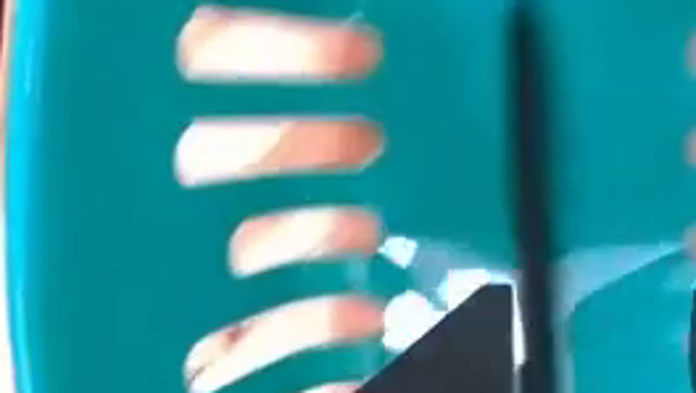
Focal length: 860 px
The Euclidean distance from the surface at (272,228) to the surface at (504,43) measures 3 inches.
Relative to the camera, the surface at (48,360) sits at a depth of 8 inches.
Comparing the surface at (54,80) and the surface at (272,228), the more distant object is the surface at (272,228).
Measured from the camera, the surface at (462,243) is 10 inches away.
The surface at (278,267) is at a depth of 10 inches.
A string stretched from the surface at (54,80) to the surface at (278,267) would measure 3 inches.
